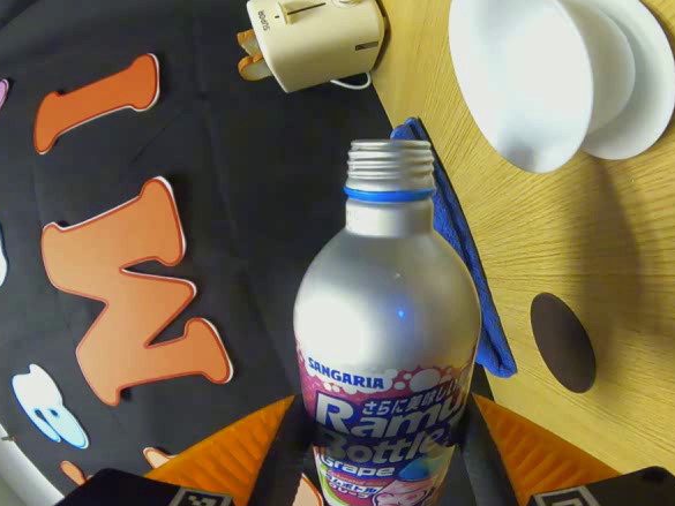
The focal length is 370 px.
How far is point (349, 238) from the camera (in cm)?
10.5
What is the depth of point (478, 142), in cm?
29.3
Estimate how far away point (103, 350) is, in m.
0.48
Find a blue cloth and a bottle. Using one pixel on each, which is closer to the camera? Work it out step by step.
Blue cloth: at (493, 355), depth: about 42.6 cm
Bottle: at (384, 301), depth: about 9.5 cm
Depths: 9.5 < 42.6
Answer: bottle
